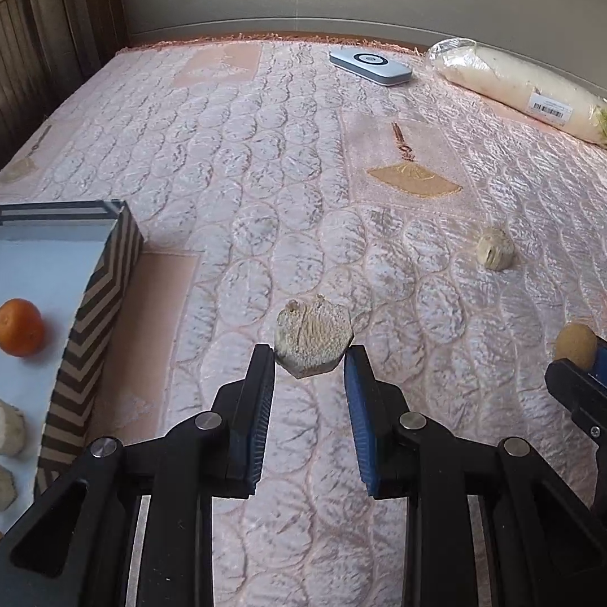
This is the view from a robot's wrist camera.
Does the beige rough chunk near (313, 337) measure less than 6 cm from side to side? Write 1 for yes and 0 for no. Answer: 1
Find the real distance, not the image one, between the small orange fruit near (18, 329) and the tan round fruit near (576, 342). Measure in centimeters. Answer: 27.5
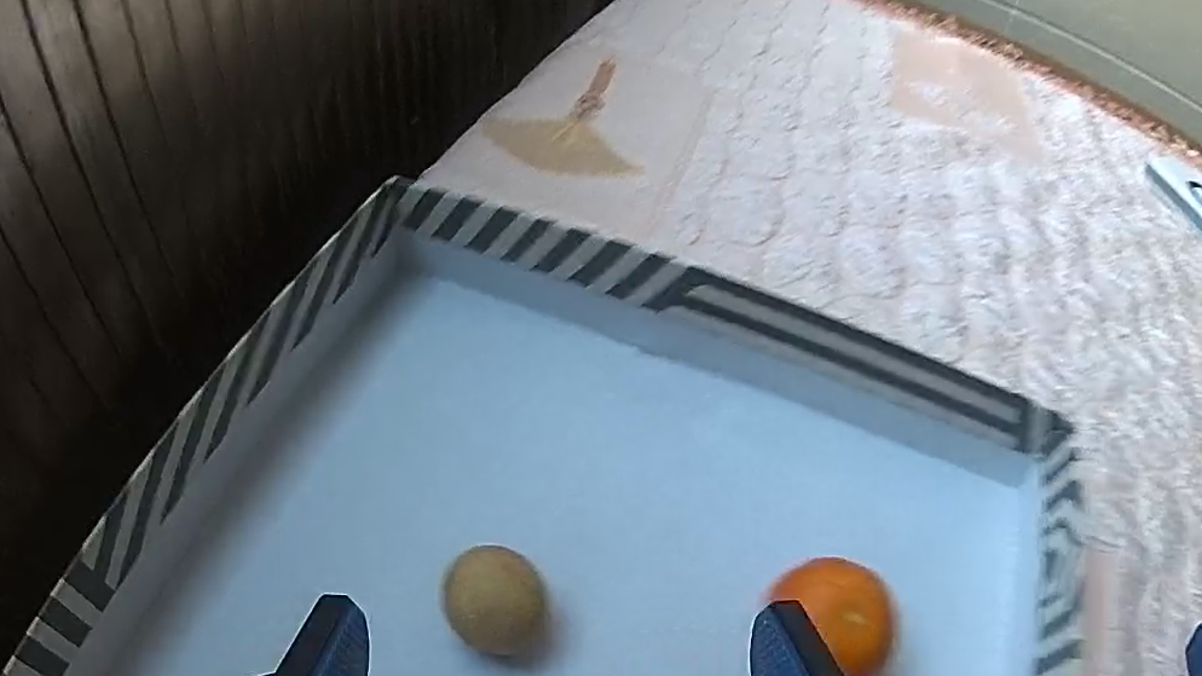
Does the small tan round fruit near (495, 593) measure less than 1 cm from side to side? Write 1 for yes and 0 for no. Answer: 0
